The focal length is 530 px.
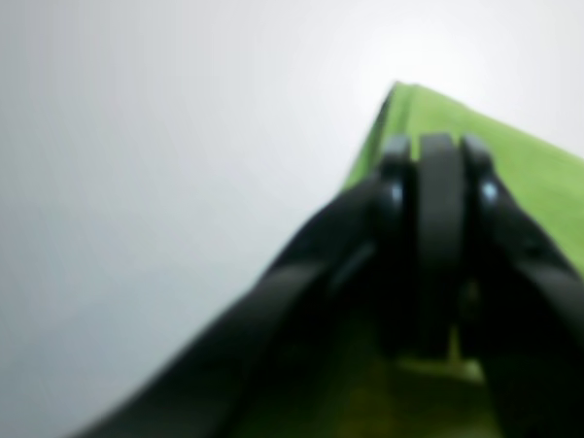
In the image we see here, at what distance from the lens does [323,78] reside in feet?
0.611

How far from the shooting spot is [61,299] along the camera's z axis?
0.595 feet

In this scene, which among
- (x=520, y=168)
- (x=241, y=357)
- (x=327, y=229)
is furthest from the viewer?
(x=520, y=168)

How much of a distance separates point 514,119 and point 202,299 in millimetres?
122

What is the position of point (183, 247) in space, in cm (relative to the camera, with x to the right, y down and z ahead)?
(-3.3, 0.9, 18.1)

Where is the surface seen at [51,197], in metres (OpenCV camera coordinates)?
(-0.072, -0.007, 0.187)

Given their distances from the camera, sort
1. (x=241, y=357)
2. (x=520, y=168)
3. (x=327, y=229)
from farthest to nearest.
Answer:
1. (x=520, y=168)
2. (x=327, y=229)
3. (x=241, y=357)

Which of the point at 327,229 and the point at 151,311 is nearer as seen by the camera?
the point at 327,229

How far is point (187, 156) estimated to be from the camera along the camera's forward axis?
185 millimetres

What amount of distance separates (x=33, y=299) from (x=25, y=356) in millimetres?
17

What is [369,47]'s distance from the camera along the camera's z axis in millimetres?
187

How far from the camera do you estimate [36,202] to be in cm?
18.7

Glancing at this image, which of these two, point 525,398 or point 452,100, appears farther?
point 452,100

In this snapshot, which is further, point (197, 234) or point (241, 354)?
point (197, 234)

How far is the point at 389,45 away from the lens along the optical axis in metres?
0.186

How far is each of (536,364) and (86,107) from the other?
164mm

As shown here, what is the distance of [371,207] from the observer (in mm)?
97

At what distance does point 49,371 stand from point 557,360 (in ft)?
0.507

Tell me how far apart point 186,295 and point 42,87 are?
8.2 cm

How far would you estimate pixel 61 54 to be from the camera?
193 millimetres

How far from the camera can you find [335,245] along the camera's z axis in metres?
0.088

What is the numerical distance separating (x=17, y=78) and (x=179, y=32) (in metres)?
0.051

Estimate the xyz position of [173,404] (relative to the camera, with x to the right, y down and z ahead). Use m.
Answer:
(-0.012, 0.020, 0.062)
